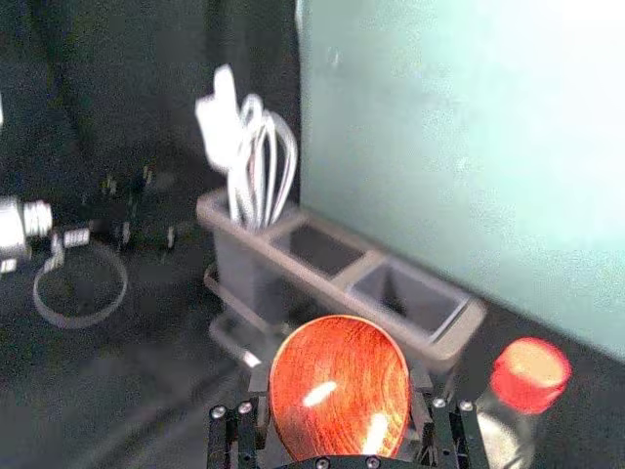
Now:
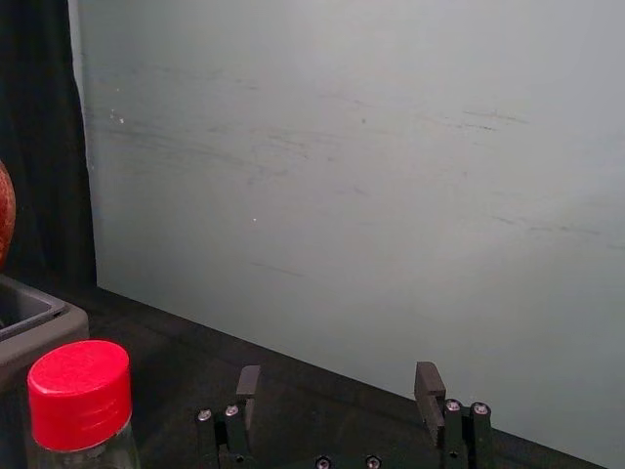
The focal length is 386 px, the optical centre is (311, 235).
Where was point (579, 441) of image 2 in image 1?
out of view
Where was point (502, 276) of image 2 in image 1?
out of view
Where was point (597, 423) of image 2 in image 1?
out of view
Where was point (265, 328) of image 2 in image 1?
[456, 259]
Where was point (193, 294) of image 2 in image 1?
[389, 219]
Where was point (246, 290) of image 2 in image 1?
[443, 223]
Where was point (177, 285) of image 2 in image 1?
[374, 210]
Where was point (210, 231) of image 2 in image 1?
[414, 165]
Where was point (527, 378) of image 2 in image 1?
out of view
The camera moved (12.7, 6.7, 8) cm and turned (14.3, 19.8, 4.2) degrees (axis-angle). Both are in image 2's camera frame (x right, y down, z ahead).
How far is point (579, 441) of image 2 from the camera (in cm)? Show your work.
Match in image 1: out of view, so can't triangulate
Depth ≈ 63.6 cm
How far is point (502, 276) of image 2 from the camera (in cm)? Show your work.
Match in image 1: out of view, so can't triangulate
Depth ≈ 60.6 cm
